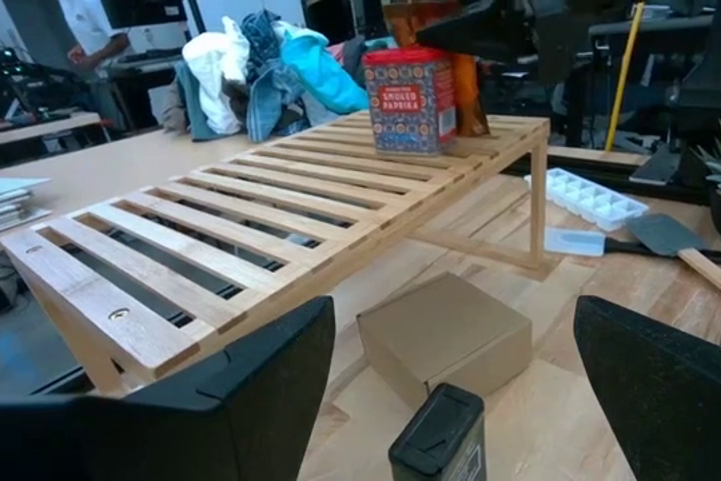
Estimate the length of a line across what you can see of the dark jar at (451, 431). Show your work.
Physical size ~ 4.8 cm
Edges: (402, 431), (484, 431)
Size in pixels = 484 - 402 = 82 px
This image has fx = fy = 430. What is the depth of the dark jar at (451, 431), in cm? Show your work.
Distance = focal length * physical size / size in pixels = 430 * 4.8 / 82 = 25.2 cm
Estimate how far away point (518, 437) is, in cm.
32.3
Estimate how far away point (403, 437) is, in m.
0.238
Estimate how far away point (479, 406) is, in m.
0.249
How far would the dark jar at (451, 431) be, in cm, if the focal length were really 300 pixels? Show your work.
Distance = focal length * physical size / size in pixels = 300 * 4.8 / 82 = 17.6 cm
